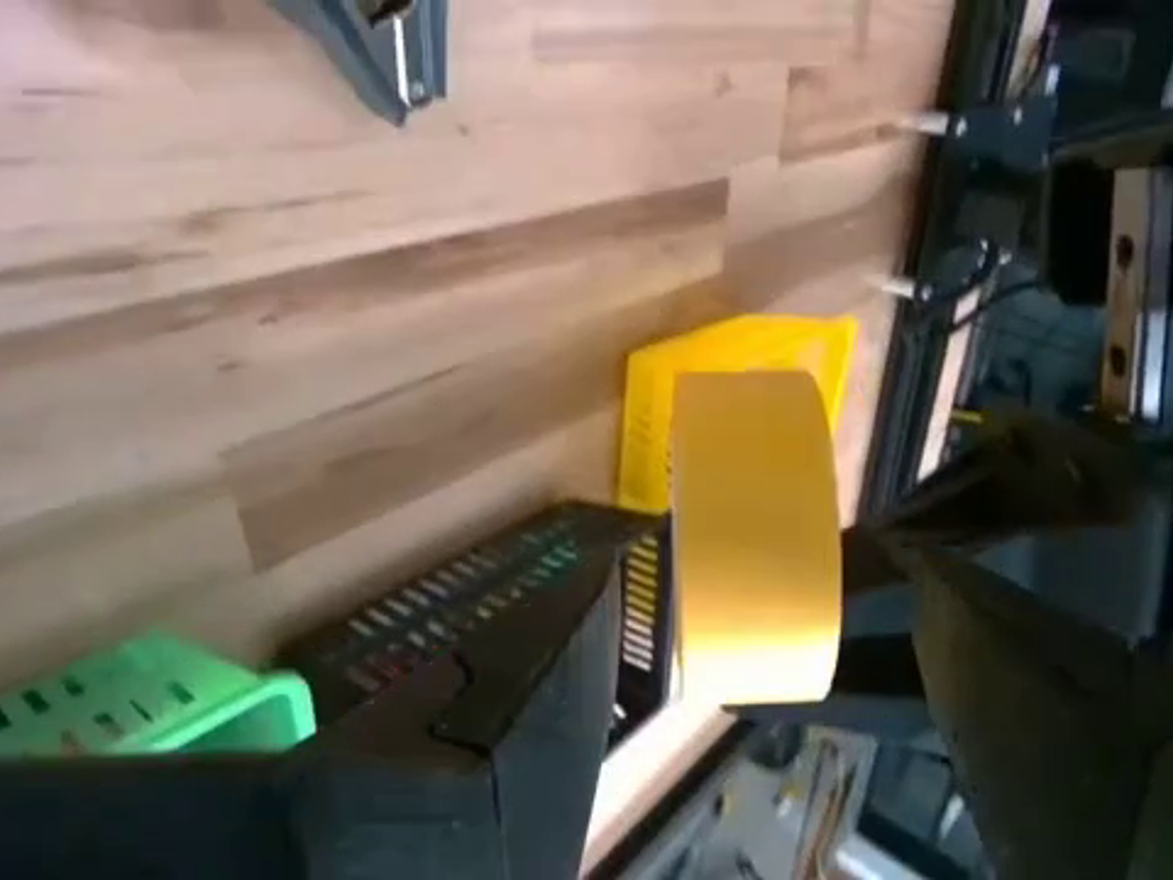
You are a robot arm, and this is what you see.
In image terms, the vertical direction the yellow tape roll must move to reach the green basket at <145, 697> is down.
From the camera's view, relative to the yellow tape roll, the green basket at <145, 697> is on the left.
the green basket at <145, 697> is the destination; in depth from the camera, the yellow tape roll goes farther
